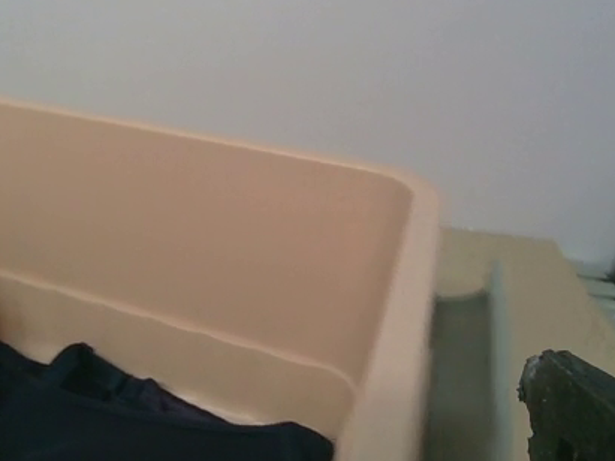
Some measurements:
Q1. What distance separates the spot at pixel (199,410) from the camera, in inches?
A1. 12.0 inches, roughly.

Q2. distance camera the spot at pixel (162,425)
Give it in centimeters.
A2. Depth: 26.0 centimeters.

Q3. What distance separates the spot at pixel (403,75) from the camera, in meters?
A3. That's 0.489 meters.

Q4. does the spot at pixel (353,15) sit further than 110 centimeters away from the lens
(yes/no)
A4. no

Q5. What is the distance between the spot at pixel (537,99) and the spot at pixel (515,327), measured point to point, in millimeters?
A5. roughly 194 millimeters

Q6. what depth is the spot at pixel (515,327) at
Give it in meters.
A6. Close to 0.420 meters.

